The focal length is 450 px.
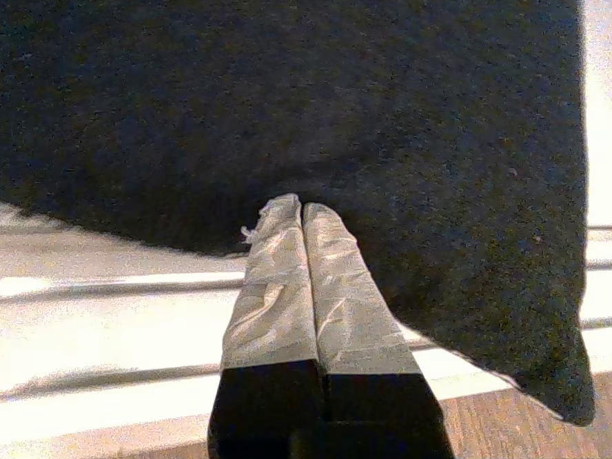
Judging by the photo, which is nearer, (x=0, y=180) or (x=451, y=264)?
(x=0, y=180)

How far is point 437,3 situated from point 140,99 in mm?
153

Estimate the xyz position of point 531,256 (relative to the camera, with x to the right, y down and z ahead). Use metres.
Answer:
(0.102, 0.012, 0.217)

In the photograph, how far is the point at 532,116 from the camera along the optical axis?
23.5 cm

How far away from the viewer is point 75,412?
0.196 m

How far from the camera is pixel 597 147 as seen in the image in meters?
0.385

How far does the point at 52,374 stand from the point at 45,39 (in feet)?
0.484

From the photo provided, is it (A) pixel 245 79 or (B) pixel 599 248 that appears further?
(B) pixel 599 248

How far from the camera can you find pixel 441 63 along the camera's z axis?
0.229 metres

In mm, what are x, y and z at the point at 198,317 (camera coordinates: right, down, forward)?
(-57, 46, 231)

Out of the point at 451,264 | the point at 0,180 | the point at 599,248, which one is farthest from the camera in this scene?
the point at 599,248

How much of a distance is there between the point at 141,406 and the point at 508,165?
0.212 meters

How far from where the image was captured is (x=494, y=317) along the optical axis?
0.205m

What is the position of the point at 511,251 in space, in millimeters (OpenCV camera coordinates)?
(92, 10, 216)

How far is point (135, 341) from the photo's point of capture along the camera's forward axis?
0.703 feet

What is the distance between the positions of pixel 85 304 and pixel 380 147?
0.160 metres

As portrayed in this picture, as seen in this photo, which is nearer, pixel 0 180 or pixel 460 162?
pixel 0 180

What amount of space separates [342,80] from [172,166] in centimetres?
9.0

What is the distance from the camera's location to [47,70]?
0.170m

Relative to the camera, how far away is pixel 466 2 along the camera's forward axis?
23.2 cm

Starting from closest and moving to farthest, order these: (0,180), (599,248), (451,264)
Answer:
(0,180), (451,264), (599,248)

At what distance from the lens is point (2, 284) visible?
19.5 centimetres
